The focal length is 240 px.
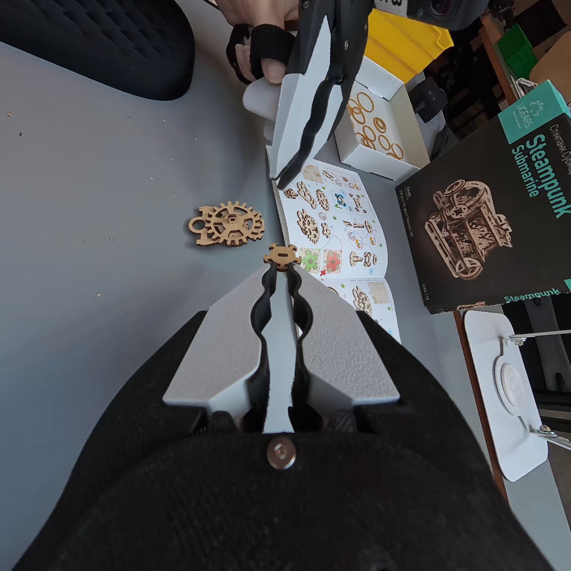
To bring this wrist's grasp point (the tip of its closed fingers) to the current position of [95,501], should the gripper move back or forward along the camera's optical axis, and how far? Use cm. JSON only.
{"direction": "back", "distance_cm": 10.7}

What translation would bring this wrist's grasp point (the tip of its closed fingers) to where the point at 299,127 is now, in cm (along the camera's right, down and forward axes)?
(1.2, -10.1, 2.0)

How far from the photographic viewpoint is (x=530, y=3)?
250.1 centimetres

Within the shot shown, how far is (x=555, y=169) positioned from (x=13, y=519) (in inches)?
17.75

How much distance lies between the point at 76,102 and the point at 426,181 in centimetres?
38.0

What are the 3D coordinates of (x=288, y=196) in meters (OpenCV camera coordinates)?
(0.003, -0.091, 0.243)

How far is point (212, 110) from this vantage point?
0.24m

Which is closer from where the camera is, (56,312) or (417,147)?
(56,312)

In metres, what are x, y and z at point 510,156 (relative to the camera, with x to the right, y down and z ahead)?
(0.235, -0.135, 0.250)

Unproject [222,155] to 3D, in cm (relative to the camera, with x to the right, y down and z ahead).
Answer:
(-6.1, -12.5, 23.0)

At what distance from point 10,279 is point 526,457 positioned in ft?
1.96

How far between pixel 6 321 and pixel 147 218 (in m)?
0.10

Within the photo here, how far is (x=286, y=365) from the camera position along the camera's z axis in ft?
0.67

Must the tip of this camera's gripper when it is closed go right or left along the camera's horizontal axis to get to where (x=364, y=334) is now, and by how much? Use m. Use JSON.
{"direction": "right", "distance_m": 0.030}

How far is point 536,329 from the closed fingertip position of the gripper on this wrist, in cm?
135.2

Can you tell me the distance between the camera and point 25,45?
16.7 centimetres

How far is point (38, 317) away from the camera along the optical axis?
137 millimetres

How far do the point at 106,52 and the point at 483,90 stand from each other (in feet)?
7.59

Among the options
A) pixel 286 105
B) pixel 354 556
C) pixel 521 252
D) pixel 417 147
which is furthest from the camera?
pixel 417 147

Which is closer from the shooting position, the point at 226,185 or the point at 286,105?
the point at 286,105

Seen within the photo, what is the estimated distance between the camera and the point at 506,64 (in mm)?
1471

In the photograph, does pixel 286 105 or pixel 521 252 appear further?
pixel 521 252

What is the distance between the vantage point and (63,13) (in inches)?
6.76

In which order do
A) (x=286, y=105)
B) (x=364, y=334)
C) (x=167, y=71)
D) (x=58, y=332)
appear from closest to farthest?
(x=364, y=334)
(x=58, y=332)
(x=286, y=105)
(x=167, y=71)

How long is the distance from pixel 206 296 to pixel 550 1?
12.534 ft

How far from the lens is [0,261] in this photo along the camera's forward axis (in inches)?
5.33

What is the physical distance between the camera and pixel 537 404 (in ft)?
3.31
